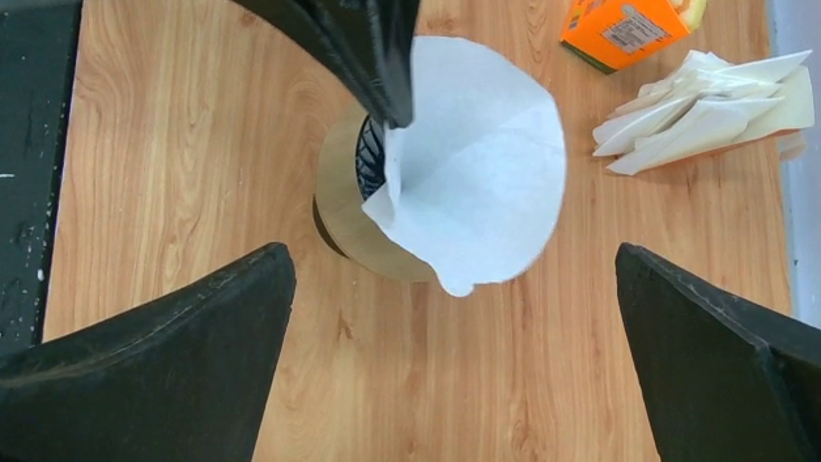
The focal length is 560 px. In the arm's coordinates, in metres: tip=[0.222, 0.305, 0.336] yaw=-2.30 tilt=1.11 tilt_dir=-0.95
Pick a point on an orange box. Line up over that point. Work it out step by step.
Orange box: at (625, 22)
Spot straight below the gripper: (290, 282)
Gap right in the image ≈ 0.261 m
Gap up in the image ≈ 0.225 m
Image right, in the arm's axes = (cos(yaw), sin(yaw)) = (cos(-2.30), sin(-2.30)) = (-0.666, -0.746)
Image up, in the arm's axes = (-sin(yaw), cos(yaw)) = (0.746, -0.666)
Move = gap right * image right + gap up * image up = 0.261 * (-0.666, -0.746) + 0.225 * (0.746, -0.666) = (-0.006, -0.345) m
Goal = tip + move = (0.222, 0.305) + (-0.006, -0.345) = (0.216, -0.040) m
Length of the move = sqrt((-0.006)^2 + (-0.345)^2) = 0.345 m
Already lined up (within 0.02 m)? 0.345 >= 0.02, so no
